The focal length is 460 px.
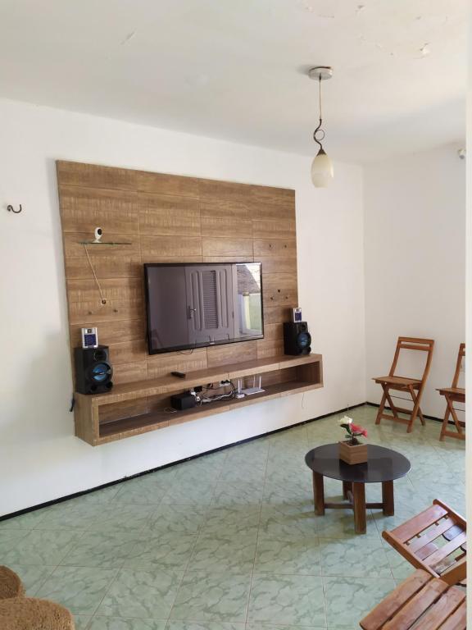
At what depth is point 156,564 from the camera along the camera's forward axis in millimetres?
2443

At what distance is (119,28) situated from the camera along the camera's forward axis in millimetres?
2068

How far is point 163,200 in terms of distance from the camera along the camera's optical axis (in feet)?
11.7

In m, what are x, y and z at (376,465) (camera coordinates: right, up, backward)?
(0.85, -0.91, -2.79)

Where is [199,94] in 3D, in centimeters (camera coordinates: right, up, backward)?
(-23, 137, -288)

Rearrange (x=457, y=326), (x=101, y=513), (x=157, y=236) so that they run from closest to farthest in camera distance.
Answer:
(x=101, y=513)
(x=157, y=236)
(x=457, y=326)

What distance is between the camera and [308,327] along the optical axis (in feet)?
15.2

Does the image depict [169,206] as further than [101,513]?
Yes

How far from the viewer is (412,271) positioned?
15.5ft

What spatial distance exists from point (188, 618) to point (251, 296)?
101 inches

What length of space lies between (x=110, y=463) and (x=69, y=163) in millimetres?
2140

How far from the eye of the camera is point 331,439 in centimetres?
421

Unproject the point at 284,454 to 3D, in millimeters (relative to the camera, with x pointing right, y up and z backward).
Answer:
(410, -1173, -3889)

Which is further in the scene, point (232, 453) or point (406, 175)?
point (406, 175)

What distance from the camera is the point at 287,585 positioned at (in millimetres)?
2246

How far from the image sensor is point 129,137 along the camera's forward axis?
340 cm

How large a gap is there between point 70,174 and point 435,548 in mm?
3014

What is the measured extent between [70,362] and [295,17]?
2.43 meters

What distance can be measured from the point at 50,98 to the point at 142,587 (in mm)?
2837

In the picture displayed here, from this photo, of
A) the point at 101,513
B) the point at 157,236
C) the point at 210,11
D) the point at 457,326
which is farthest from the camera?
the point at 457,326

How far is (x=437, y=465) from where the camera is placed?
11.6ft

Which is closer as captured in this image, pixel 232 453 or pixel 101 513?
pixel 101 513

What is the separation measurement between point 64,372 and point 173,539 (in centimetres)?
130
